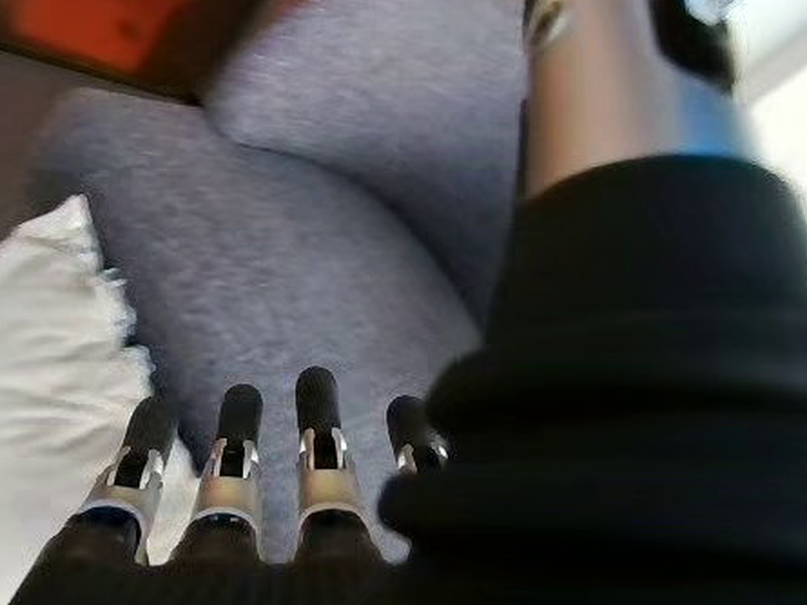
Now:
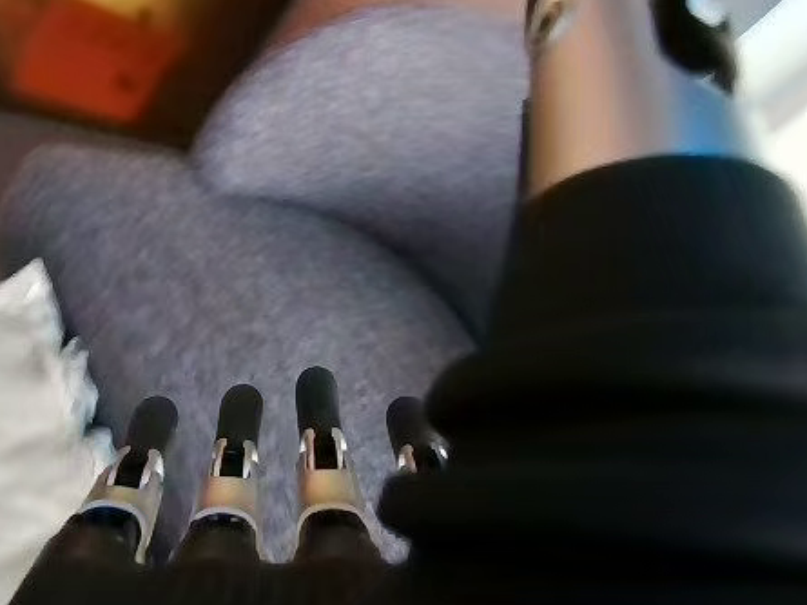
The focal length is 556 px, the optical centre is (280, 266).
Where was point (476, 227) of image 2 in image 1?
[462, 184]
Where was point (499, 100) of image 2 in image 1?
[490, 65]
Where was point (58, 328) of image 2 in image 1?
[99, 254]
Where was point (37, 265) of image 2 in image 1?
[79, 197]
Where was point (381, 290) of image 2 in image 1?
[374, 239]
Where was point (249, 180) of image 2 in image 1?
[259, 130]
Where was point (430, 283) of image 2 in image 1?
[417, 235]
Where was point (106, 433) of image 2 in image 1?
[143, 353]
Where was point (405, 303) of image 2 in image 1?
[395, 251]
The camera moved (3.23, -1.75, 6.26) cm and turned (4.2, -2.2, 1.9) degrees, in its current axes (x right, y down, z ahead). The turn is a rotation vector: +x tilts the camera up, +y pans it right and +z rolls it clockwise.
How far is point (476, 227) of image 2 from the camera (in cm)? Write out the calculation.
In image 1: (462, 184)
Lens distortion: small
Corrected for the turn = (462, 184) rotated by (-4.2, 2.2, -1.9) degrees = (482, 218)
Disparity in y = 218 - 227 = -9 px, too small to triangulate
Depth: about 81.4 cm
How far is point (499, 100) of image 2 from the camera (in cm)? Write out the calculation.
In image 1: (490, 65)
Lens distortion: small
Corrected for the turn = (490, 65) rotated by (-4.2, 2.2, -1.9) degrees = (503, 100)
Disparity in x = 503 - 499 = 4 px, too small to triangulate
Depth: about 74.4 cm
